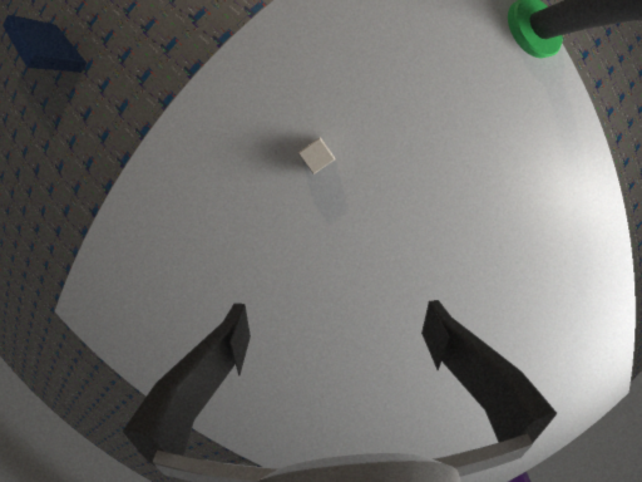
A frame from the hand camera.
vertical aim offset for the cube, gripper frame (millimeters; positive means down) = -61
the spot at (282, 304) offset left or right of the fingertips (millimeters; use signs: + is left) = 62
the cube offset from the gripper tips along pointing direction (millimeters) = 202
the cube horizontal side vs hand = left
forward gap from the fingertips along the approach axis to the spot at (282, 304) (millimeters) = 227
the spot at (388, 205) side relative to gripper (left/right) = right
